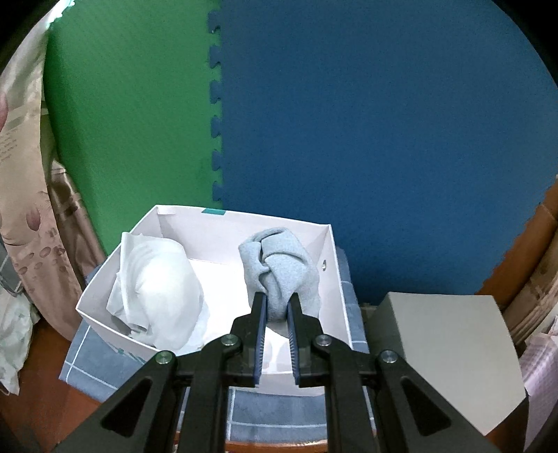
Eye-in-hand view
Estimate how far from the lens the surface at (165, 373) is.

5.3 cm

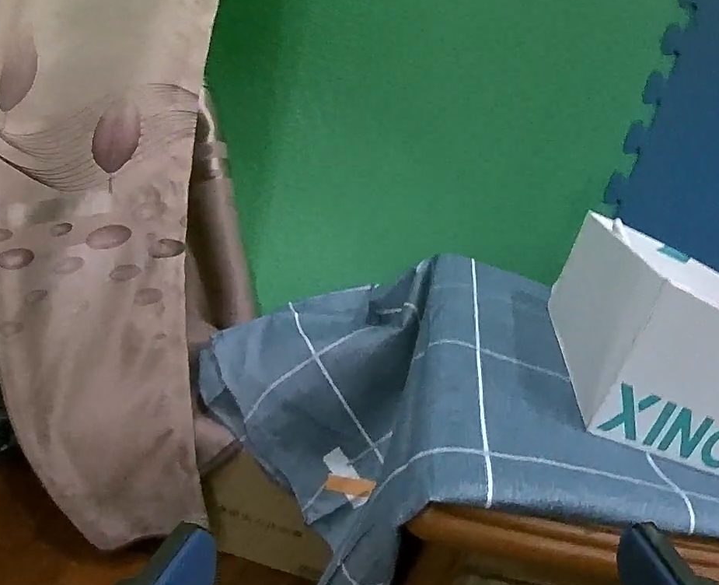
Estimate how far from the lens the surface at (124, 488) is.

52.1 cm

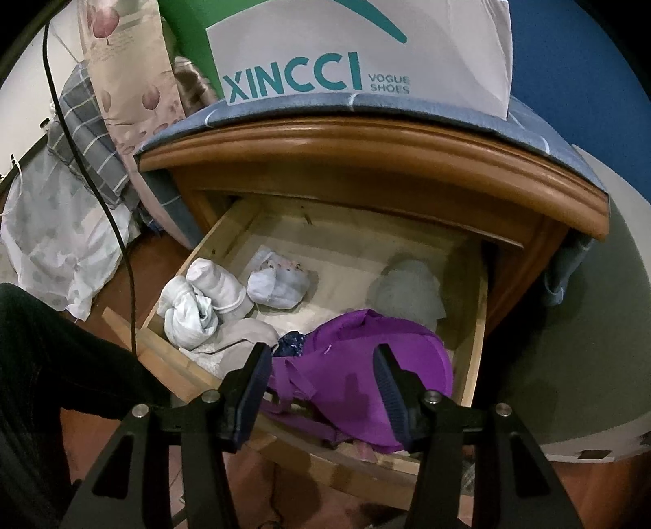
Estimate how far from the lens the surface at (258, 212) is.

41.0 cm

